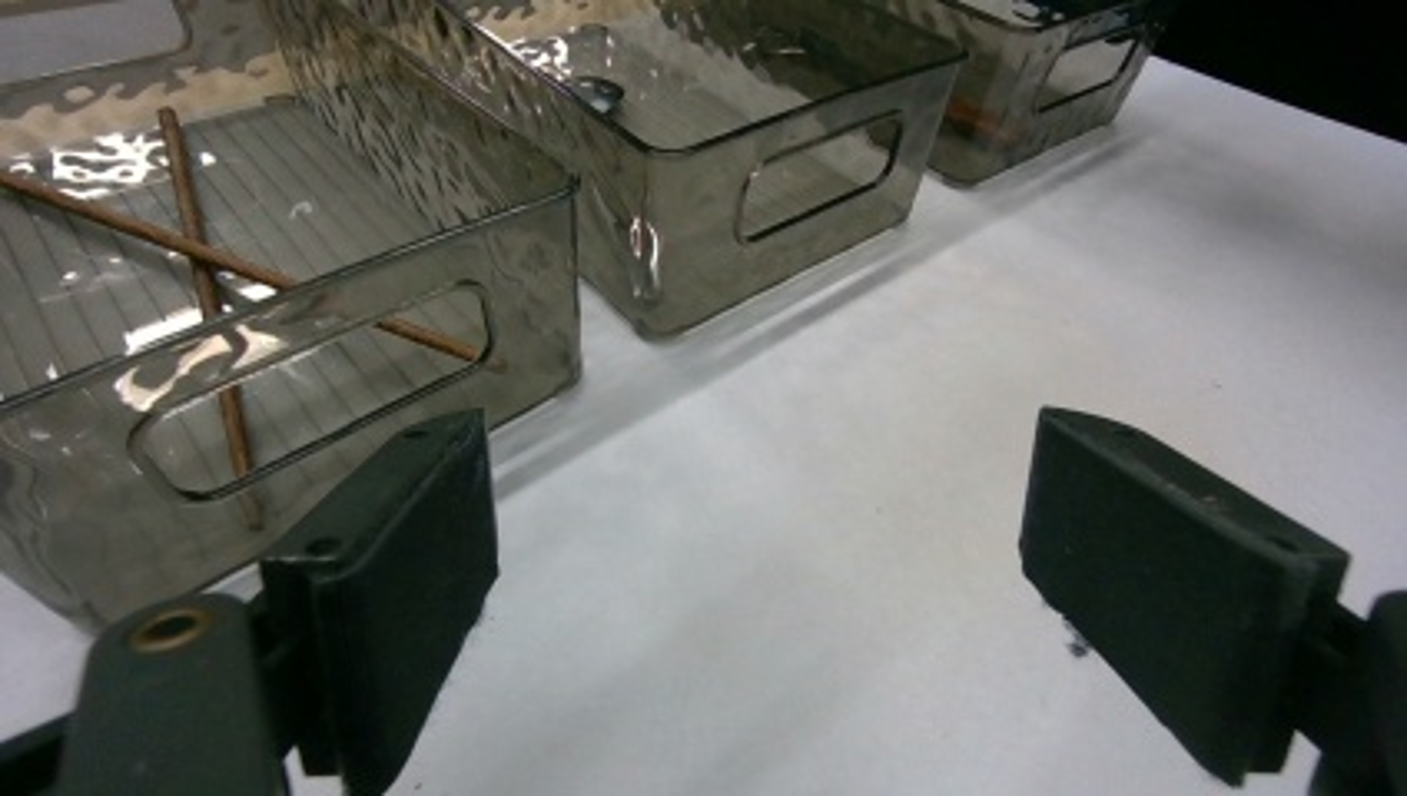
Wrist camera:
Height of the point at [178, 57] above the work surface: 3.0 centimeters
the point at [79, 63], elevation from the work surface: 3.4 centimeters
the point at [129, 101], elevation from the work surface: 1.6 centimeters
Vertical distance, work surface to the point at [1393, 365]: 0.0 centimeters
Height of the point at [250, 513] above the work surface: 2.0 centimeters
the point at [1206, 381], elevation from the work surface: 0.0 centimeters
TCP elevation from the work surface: 9.4 centimeters
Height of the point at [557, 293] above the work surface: 4.4 centimeters
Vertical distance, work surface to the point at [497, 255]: 6.6 centimeters
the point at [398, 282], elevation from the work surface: 6.9 centimeters
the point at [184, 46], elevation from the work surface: 3.4 centimeters
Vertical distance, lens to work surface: 18.1 centimeters
